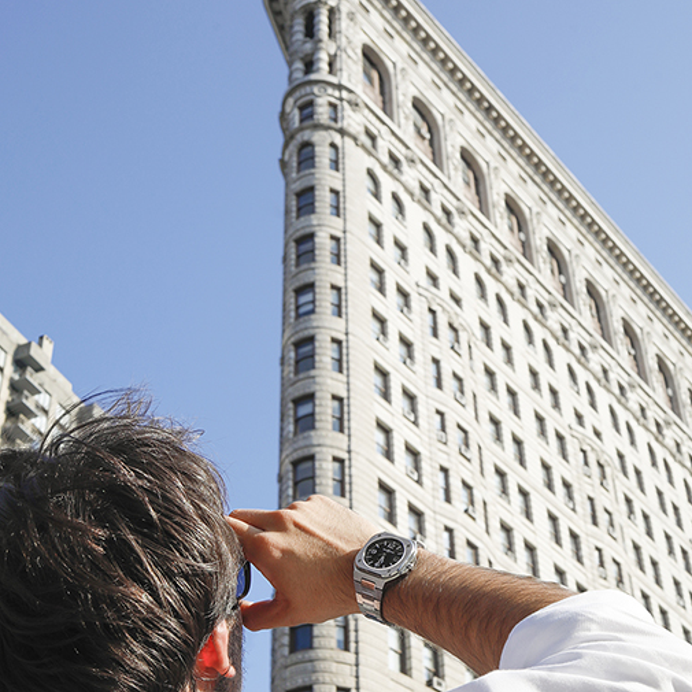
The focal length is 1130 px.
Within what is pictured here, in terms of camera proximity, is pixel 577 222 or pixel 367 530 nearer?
pixel 367 530

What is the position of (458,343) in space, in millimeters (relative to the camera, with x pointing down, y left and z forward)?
(-114, -4811, 48318)

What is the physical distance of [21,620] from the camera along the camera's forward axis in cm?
171

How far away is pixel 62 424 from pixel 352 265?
138 feet

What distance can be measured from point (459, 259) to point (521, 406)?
7485mm

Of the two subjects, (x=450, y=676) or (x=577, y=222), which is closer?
(x=450, y=676)

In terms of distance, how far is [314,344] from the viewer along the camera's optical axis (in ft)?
135

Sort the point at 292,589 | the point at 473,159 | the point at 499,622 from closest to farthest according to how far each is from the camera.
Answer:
the point at 499,622, the point at 292,589, the point at 473,159

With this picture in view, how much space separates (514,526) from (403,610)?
144 feet

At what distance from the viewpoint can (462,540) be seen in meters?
41.0

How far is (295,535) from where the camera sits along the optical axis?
6.80ft

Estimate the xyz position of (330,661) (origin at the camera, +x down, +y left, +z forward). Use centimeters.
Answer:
(944, 45, 3348)

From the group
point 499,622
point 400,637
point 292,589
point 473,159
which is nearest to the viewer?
point 499,622

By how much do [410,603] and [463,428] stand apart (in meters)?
43.6

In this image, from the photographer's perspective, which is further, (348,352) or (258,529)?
(348,352)

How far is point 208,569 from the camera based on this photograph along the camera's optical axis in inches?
70.8

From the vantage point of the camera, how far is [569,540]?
48.9 metres

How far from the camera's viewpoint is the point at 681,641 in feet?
4.74

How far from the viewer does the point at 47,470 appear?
73.9 inches

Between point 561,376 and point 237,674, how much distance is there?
55292 mm

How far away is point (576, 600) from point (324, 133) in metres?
48.1

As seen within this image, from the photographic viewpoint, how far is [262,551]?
2046mm

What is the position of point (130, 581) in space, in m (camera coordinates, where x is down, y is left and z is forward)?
(0.36, 0.33, 1.70)
